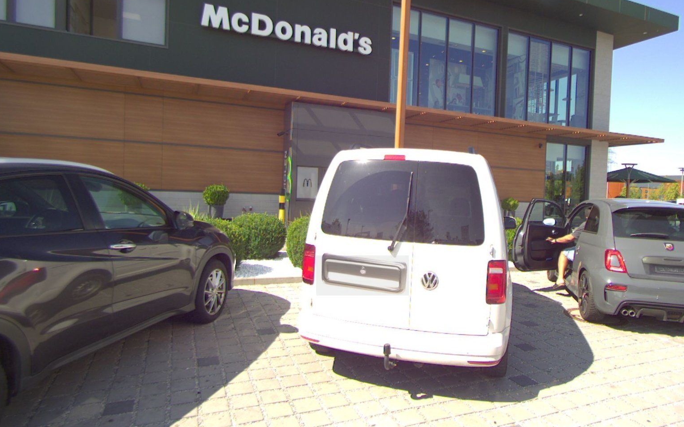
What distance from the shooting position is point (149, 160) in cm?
1322

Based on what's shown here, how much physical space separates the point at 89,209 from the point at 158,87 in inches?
434

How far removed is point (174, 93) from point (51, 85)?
3.00 m

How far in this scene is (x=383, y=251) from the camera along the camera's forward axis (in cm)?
319

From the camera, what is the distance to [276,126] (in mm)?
14350

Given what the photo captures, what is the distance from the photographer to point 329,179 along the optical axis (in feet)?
11.4

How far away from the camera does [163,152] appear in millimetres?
13326

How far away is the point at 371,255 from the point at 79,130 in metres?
12.2

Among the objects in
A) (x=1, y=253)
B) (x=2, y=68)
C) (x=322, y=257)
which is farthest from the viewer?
(x=2, y=68)

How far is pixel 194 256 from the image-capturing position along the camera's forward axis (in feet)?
15.0

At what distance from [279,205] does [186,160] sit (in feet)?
10.0

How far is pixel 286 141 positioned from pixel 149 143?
393 centimetres

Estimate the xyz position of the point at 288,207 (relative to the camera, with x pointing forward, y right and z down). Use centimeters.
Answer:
(1358, -162, -19)

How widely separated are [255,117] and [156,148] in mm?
3037

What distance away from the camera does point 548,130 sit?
18291 millimetres

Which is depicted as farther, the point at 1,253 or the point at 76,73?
the point at 76,73

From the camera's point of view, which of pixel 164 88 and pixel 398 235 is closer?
pixel 398 235

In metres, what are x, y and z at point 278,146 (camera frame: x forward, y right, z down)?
(14.46, -2.05, -2.10)

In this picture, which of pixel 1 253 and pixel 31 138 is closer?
pixel 1 253

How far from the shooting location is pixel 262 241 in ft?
26.8

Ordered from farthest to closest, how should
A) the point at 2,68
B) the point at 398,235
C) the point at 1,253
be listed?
the point at 2,68
the point at 398,235
the point at 1,253

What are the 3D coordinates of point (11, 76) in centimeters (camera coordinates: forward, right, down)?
(1197, -848, -342)

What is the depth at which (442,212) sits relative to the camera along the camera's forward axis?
10.2 feet
